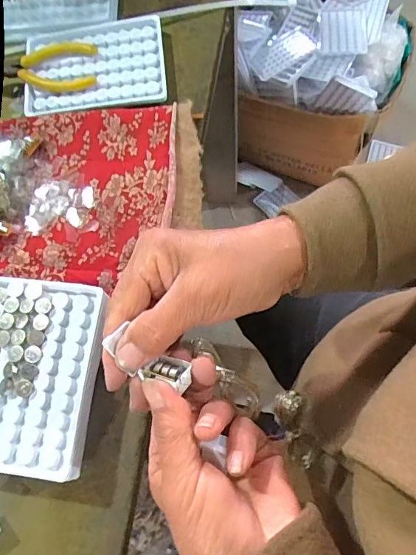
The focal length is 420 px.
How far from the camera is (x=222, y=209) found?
1087 mm

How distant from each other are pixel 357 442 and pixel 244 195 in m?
0.911

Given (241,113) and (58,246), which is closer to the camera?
(58,246)

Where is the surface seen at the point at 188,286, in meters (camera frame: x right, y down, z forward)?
(-0.010, 0.005, 0.225)

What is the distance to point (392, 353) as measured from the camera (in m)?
0.336

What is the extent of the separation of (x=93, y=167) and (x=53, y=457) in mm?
225

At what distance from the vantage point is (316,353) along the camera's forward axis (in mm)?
434

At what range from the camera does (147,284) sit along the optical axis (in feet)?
0.780

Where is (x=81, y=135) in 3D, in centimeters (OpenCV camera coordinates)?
(-10.8, -12.1, 36.2)

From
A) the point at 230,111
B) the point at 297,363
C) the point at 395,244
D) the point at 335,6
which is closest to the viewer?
the point at 395,244

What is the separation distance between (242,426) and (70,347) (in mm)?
134

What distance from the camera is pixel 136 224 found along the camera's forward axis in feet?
1.111

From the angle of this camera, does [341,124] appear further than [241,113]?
No

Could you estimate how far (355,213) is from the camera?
24.5 cm

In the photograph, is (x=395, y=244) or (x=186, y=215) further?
(x=186, y=215)

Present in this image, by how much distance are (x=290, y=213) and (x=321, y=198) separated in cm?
2.2

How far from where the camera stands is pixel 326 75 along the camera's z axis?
0.827 m

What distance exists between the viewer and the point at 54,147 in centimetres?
36.2

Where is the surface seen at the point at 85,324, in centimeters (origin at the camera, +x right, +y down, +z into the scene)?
(-8.8, 3.3, 30.2)

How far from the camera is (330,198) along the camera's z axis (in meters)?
0.253

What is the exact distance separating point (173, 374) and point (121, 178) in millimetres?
187

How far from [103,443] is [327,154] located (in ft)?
2.716

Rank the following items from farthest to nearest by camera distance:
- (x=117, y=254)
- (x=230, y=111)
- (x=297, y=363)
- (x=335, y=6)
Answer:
1. (x=335, y=6)
2. (x=230, y=111)
3. (x=297, y=363)
4. (x=117, y=254)
